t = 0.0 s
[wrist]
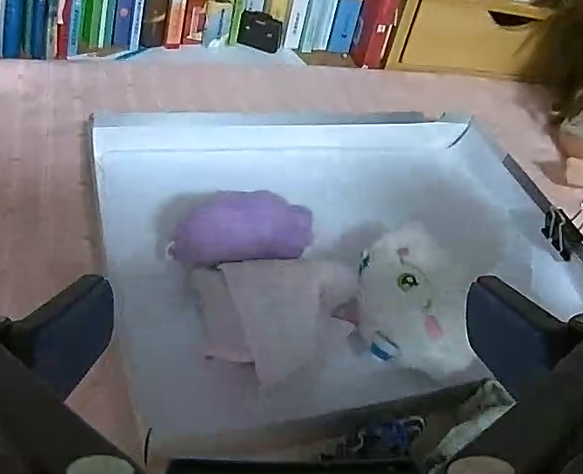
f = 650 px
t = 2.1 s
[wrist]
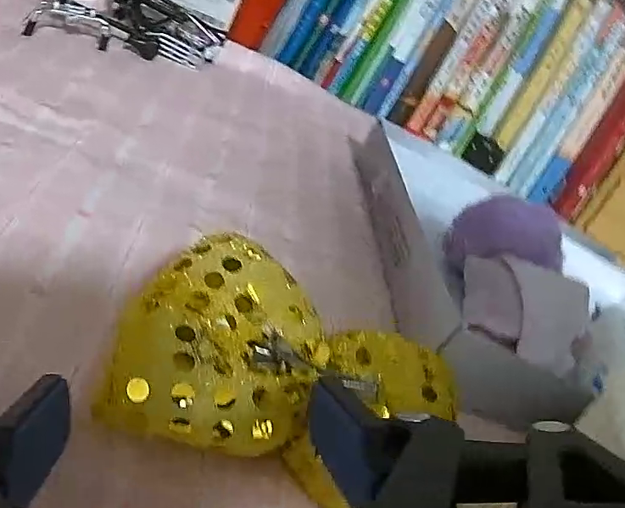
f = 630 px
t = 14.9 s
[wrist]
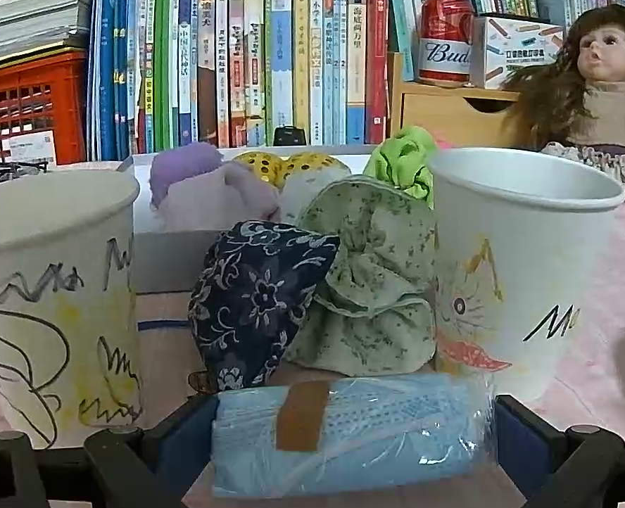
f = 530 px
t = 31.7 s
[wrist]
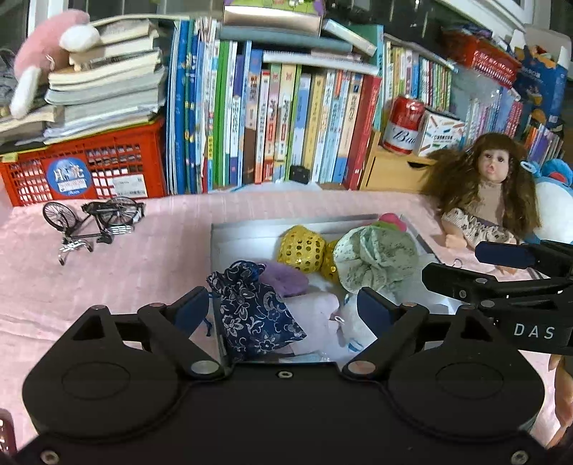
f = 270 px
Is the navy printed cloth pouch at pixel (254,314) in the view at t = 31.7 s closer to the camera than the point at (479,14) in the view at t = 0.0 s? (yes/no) Yes.
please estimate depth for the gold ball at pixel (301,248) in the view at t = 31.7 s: 0.324 m.
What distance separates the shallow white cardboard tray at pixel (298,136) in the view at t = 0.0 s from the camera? 0.460 m.
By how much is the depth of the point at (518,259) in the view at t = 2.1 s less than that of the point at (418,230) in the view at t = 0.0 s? 0.052 m.
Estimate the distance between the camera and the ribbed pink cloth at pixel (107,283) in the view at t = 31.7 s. 0.278 m.
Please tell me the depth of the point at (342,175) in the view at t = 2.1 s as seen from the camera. 0.405 m.
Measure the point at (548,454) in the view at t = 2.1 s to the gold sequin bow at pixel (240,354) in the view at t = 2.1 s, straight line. 0.103 m.
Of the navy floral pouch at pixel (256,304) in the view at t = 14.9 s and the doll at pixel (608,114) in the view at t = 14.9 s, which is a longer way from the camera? The doll.
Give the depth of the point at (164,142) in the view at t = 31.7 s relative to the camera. 0.392 m.
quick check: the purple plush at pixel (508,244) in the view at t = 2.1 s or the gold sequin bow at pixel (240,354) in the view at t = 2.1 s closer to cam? The gold sequin bow.
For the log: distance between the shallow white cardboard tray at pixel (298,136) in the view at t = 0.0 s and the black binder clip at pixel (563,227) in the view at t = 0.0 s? 0.197 m.
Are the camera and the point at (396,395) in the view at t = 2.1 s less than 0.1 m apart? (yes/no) No.
